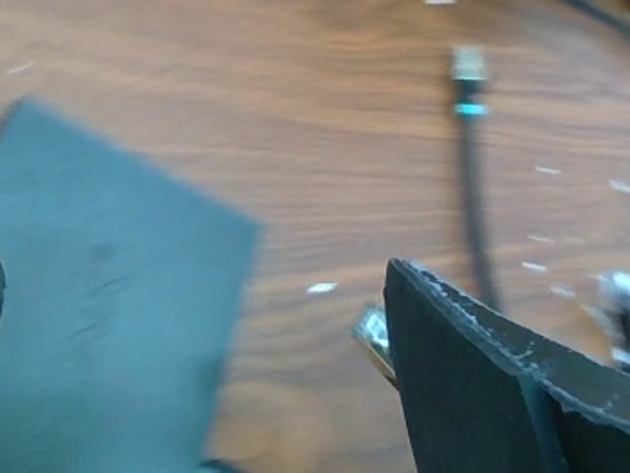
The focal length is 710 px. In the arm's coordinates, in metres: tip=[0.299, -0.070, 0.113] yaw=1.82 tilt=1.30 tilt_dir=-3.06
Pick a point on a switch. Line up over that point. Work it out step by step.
Switch: pixel (92, 351)
Spot straight below the gripper: (65, 329)
Error right in the image ≈ 0.009 m
Error up in the image ≈ -0.006 m
Image right, in the arm's axes = (cos(yaw), sin(yaw)) = (cos(1.82), sin(1.82)) = (-0.247, 0.969)
Image up, in the arm's axes = (-sin(yaw), cos(yaw)) = (-0.969, -0.247)
Move = error right × image right + error up × image up = 0.009 × (-0.247, 0.969) + (-0.006) × (-0.969, -0.247) = (0.004, 0.010) m
New position = tip + move = (0.299, -0.070) + (0.004, 0.010) = (0.303, -0.060) m
Length of the move = √(0.004² + 0.010²) = 0.011 m
Lined up already (within 0.02 m)? 0.011 < 0.02, so yes
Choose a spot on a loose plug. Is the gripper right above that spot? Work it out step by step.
Loose plug: pixel (466, 71)
Spot straight below the gripper: (65, 329)
Error right in the image ≈ 0.219 m
Error up in the image ≈ 0.161 m
Image right, in the arm's axes = (cos(yaw), sin(yaw)) = (cos(1.82), sin(1.82)) = (-0.247, 0.969)
Image up, in the arm's axes = (-sin(yaw), cos(yaw)) = (-0.969, -0.247)
Move = error right × image right + error up × image up = 0.219 × (-0.247, 0.969) + 0.161 × (-0.969, -0.247) = (-0.210, 0.172) m
New position = tip + move = (0.299, -0.070) + (-0.210, 0.172) = (0.089, 0.102) m
Length of the move = √((-0.210)² + 0.172²) = 0.271 m
Lined up (within 0.02 m)? 0.271 ≥ 0.02, so no
